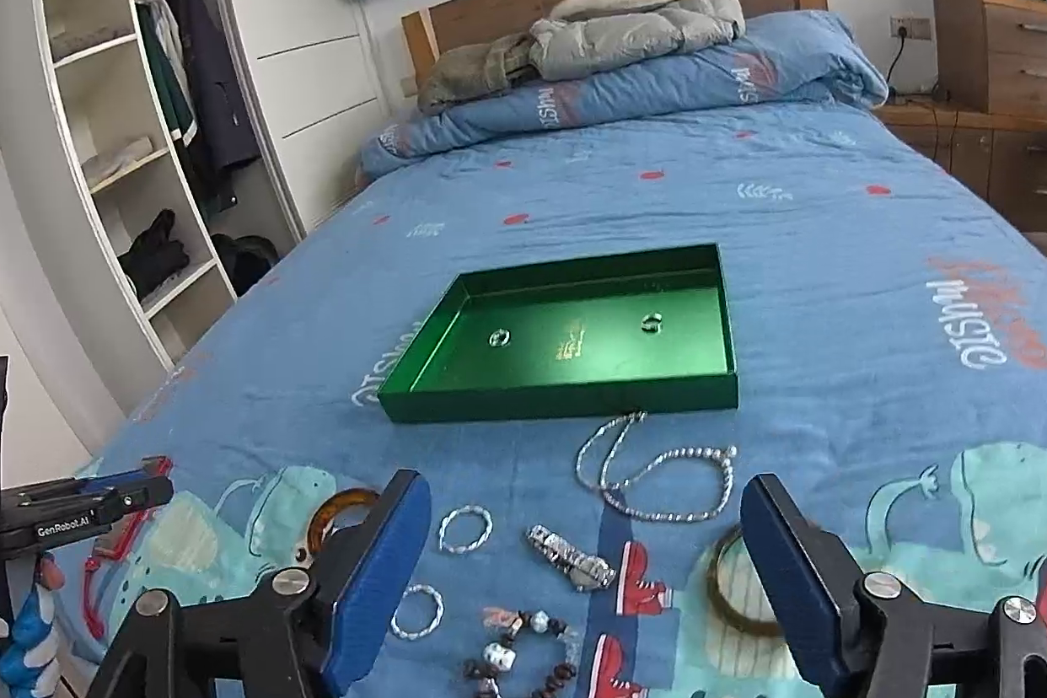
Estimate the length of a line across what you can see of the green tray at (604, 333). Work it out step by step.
True size ≈ 31.1 cm
Opposite edges: (402, 355), (728, 325)
Size in the image = √((728 - 402)² + (355 - 325)²) = 327 px
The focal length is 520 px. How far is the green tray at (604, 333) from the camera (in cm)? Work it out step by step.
Depth = focal length · true size / size in the image = 520 · 31.1 / 327 = 49.5 cm
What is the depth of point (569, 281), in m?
0.58
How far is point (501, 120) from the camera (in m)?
1.39
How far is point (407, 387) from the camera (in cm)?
47.2
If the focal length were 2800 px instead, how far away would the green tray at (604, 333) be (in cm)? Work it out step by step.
Depth = focal length · true size / size in the image = 2800 · 31.1 / 327 = 266.3 cm
